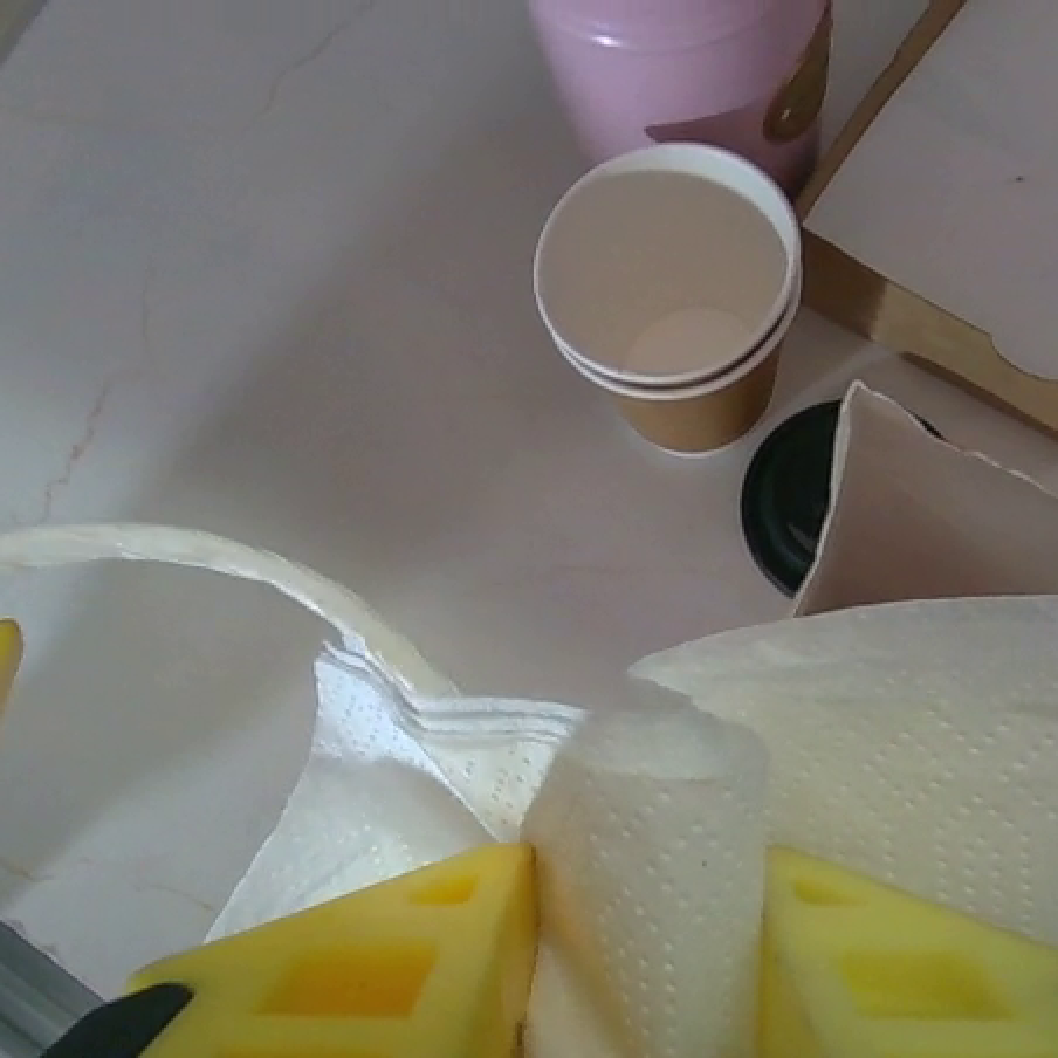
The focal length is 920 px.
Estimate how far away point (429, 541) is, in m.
0.40
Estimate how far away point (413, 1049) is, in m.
0.06
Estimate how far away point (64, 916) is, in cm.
39.2
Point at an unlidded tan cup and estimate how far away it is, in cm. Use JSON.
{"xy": [665, 263], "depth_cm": 34.2}
